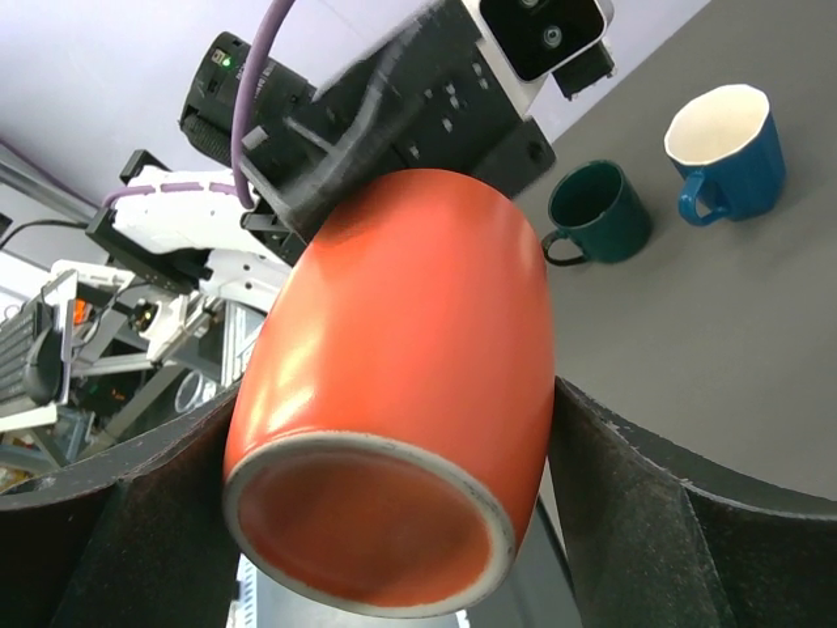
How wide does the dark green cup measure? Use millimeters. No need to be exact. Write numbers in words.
one hundred one millimetres
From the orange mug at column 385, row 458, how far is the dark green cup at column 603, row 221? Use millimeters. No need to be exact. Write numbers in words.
four hundred ninety-seven millimetres
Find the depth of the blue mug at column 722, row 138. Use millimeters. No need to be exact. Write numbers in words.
four hundred sixty-one millimetres
